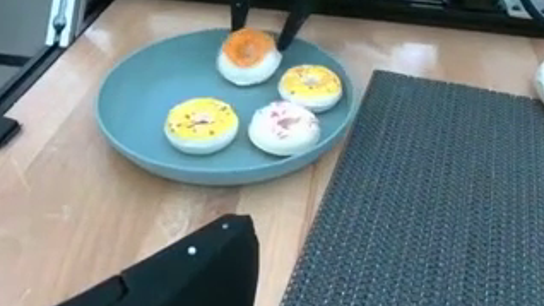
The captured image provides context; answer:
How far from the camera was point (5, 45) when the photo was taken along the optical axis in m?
2.281

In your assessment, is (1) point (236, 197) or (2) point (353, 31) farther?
(2) point (353, 31)

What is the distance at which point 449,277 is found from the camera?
30.4 cm

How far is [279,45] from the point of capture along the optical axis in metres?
0.463

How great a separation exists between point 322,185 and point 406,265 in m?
0.082

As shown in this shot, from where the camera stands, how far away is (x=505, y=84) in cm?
45.3

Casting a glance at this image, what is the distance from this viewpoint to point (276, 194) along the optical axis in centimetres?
36.2

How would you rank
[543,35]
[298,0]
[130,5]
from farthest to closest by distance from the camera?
[130,5], [543,35], [298,0]

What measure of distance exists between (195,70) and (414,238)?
23.1 cm

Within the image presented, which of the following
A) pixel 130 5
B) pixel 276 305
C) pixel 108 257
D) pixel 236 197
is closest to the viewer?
pixel 276 305

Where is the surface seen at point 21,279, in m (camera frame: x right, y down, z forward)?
(-0.128, 0.066, 0.320)

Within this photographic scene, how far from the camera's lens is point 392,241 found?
0.327 m

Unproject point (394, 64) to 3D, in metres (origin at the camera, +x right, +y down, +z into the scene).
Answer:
(0.109, -0.079, 0.482)

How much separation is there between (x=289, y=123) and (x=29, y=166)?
0.168 metres

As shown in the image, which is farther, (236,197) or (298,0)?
(298,0)

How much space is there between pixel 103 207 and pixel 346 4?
31.1cm

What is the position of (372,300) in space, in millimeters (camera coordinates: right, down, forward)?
(54, 79, 297)

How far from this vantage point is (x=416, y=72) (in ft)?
1.539

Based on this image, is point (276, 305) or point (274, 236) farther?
point (274, 236)

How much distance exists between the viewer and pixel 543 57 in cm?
48.8

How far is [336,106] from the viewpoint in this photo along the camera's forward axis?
413 mm

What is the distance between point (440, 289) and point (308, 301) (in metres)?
0.073

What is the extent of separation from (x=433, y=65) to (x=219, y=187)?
0.757 feet
